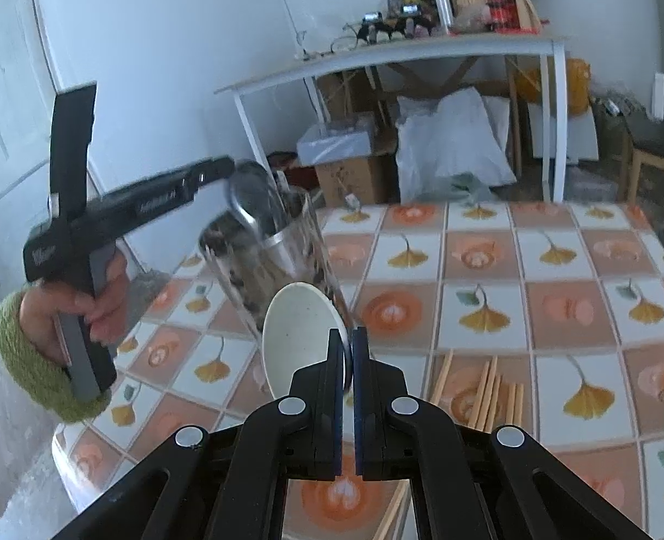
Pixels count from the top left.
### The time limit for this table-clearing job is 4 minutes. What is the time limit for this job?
4 minutes

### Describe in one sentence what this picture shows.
A black gripper holds a white dish over a table with a leaf-patterned checkered cover, while a hand on the left works a second black gripper near a shiny metal container and some wooden sticks lie on the table.

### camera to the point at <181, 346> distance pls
About 40.9 centimetres.

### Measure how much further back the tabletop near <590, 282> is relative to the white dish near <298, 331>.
About 15.4 centimetres.

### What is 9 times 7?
63

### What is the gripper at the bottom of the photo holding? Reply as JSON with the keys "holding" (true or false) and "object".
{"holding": true, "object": "white dish"}

